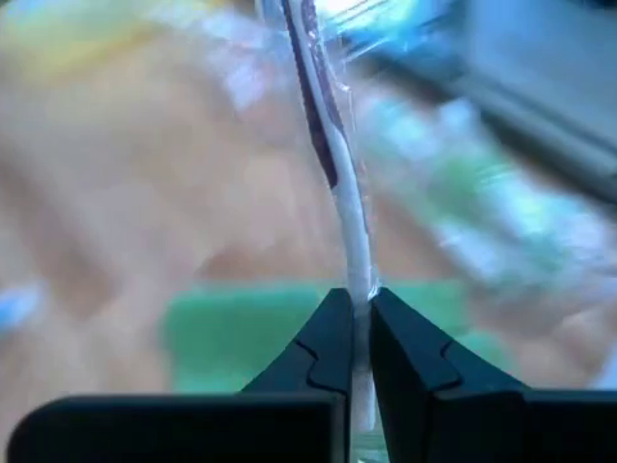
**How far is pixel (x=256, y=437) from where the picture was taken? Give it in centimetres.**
Approximately 3.5 cm.

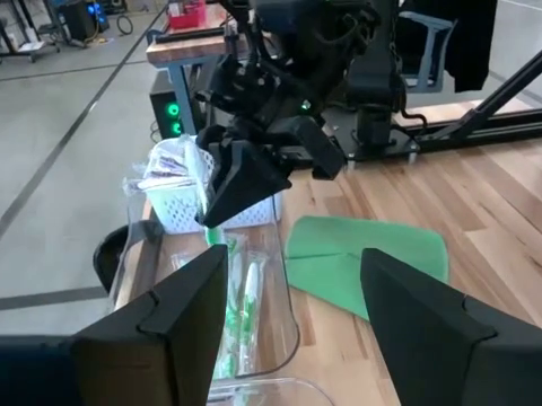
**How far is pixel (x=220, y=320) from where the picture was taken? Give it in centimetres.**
Approximately 9.2 cm.

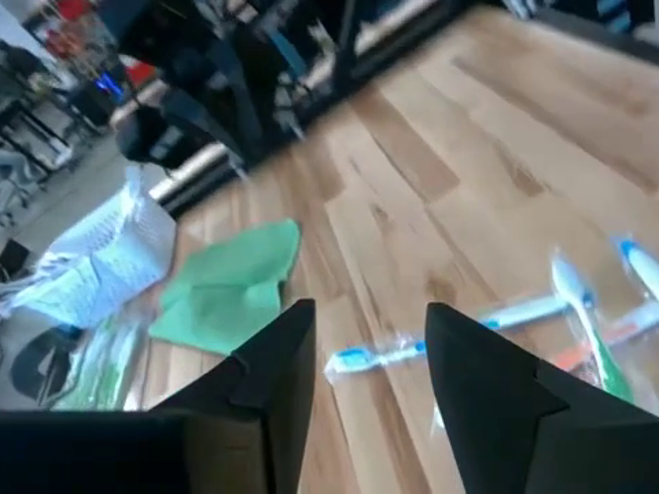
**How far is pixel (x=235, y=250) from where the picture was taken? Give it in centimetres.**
Approximately 54.1 cm.

